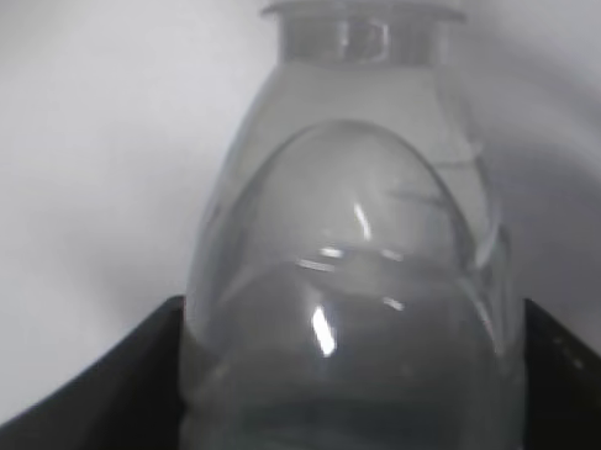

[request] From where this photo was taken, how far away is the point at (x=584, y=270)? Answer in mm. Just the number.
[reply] 124
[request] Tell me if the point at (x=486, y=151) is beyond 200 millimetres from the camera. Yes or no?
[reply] No
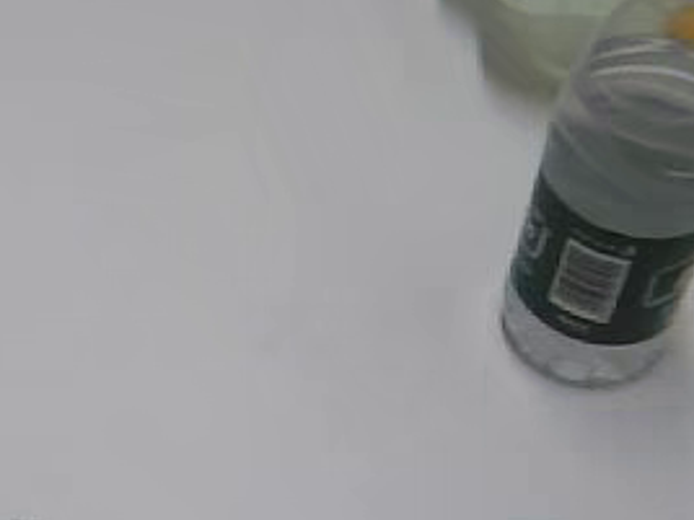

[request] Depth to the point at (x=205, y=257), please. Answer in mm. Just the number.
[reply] 487
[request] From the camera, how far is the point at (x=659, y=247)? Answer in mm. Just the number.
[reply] 412
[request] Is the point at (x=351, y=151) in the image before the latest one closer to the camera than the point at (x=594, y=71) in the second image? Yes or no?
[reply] Yes
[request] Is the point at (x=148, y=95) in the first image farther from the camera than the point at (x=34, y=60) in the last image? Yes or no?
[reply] No
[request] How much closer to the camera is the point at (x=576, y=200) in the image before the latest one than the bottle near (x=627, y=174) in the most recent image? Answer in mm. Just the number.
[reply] 277
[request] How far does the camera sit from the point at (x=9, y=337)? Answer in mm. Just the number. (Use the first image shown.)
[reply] 151
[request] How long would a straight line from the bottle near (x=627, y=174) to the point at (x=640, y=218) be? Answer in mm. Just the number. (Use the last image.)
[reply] 16
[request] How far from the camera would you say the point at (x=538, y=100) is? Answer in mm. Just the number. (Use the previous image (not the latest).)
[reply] 117
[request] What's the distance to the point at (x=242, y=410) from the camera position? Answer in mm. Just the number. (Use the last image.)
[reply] 438
